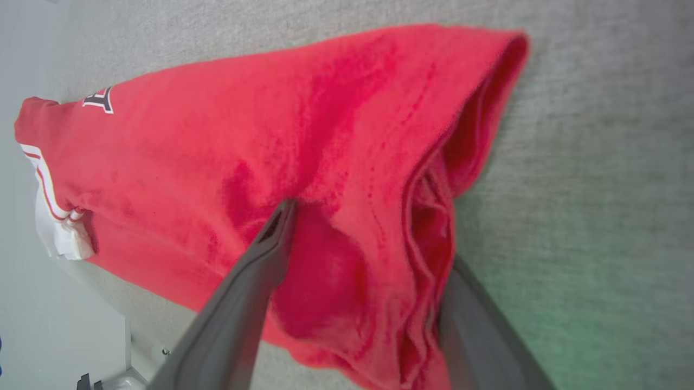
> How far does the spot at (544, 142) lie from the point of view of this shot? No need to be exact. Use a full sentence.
Seen from the camera, the spot at (544, 142) lies at a depth of 7cm.
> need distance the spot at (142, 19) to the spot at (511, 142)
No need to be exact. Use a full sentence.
The vector from the spot at (142, 19) to the spot at (511, 142) has a length of 22cm.
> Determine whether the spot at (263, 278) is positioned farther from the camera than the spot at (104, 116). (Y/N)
N
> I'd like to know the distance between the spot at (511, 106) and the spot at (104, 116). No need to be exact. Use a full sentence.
As the crow flies, the spot at (511, 106) to the spot at (104, 116) is 24cm.
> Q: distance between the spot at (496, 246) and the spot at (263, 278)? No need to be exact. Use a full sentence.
The vector from the spot at (496, 246) to the spot at (263, 278) has a length of 7cm.
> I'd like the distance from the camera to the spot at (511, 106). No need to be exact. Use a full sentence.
As far as I can tell, the spot at (511, 106) is 7cm from the camera.
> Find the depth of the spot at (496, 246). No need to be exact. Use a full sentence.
The distance from the camera to the spot at (496, 246) is 8cm.
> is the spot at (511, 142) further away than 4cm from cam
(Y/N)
Y
